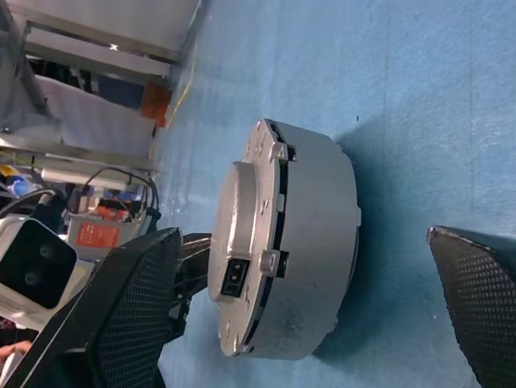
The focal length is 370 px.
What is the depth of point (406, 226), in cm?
12.4
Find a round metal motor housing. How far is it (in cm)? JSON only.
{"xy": [288, 218], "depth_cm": 11.4}
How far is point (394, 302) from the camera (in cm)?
12.3
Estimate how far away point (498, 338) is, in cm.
7.1
